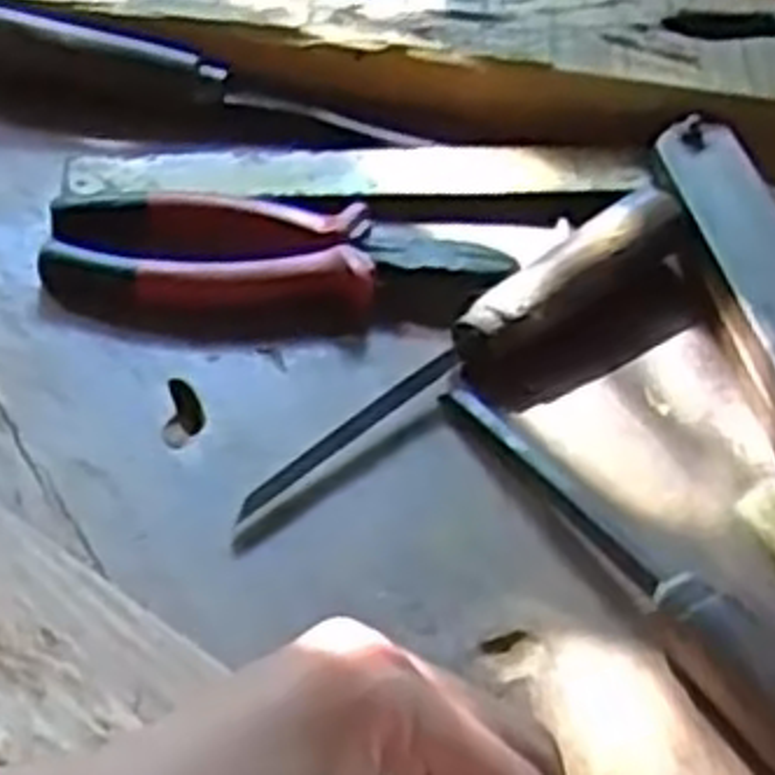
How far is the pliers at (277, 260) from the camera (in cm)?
53.9
